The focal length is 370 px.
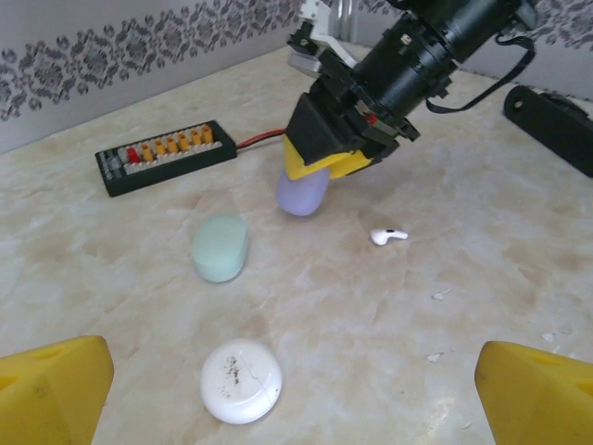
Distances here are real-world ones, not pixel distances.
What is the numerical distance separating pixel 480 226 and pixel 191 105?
1.340 feet

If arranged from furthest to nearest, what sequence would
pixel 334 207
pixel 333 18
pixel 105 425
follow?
1. pixel 333 18
2. pixel 334 207
3. pixel 105 425

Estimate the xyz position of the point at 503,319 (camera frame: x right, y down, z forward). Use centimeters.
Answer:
(15.1, 6.6, 25.6)

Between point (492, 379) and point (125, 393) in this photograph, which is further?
point (125, 393)

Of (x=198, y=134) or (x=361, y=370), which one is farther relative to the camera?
(x=198, y=134)

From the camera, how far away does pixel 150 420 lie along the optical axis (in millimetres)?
214

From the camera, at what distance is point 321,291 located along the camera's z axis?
278 mm

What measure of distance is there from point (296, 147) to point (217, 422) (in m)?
0.203

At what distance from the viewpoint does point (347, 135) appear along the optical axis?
27.3 centimetres

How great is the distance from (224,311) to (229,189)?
14.7cm

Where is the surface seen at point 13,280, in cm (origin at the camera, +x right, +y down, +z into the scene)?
(-22.6, 4.5, 29.4)

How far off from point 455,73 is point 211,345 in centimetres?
56.6

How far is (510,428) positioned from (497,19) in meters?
0.250

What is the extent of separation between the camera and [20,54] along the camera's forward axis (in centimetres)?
41.3

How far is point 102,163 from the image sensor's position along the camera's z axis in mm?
384

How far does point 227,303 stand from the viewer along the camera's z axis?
10.74 inches

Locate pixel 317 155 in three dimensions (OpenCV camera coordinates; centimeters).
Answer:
(2.1, -5.5, 28.4)

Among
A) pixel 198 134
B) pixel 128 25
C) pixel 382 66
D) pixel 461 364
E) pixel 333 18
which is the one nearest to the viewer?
pixel 461 364

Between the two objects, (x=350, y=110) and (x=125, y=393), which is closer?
(x=125, y=393)

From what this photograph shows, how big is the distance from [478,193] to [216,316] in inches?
10.87

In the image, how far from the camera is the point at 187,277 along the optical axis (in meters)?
0.292

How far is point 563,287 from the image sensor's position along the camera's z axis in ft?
0.897

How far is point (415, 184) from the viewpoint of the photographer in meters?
0.374
